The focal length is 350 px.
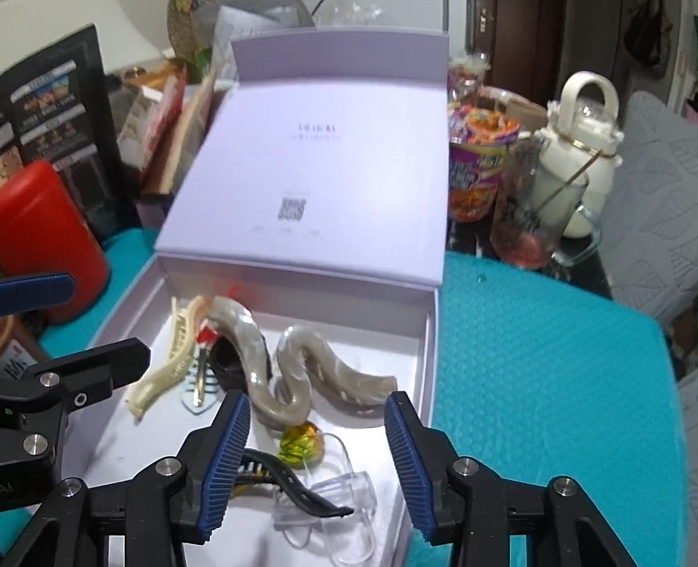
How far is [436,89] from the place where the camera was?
0.296 metres

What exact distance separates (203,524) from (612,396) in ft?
0.946

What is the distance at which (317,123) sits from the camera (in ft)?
0.941

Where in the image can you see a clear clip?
(358, 490)

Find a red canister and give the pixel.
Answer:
(41, 237)

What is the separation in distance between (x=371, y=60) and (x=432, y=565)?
1.341 feet

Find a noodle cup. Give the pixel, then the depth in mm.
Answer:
[478, 169], 326 mm

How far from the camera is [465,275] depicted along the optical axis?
0.294 meters

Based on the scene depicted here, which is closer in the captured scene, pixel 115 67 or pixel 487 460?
pixel 487 460

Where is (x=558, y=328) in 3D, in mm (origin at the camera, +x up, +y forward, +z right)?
(-34, 256, 178)

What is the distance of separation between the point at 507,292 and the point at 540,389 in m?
0.091

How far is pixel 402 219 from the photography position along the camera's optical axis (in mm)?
239

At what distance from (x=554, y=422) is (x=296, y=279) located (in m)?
0.213

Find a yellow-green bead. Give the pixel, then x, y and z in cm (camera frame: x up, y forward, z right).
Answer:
(302,441), at (-9.0, 18.2, -2.5)

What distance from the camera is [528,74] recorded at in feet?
8.891

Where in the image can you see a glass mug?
(529, 220)

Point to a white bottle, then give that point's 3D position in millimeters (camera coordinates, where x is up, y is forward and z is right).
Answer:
(580,158), at (131, 286, 240)

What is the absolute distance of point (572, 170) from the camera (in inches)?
11.19

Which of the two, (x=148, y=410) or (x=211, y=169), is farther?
(x=211, y=169)

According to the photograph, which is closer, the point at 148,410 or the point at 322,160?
the point at 148,410

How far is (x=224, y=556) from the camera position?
14.9 cm

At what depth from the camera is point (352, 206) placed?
247 mm

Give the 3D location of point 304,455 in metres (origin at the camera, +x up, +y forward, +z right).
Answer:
(-0.097, 0.181, -0.024)
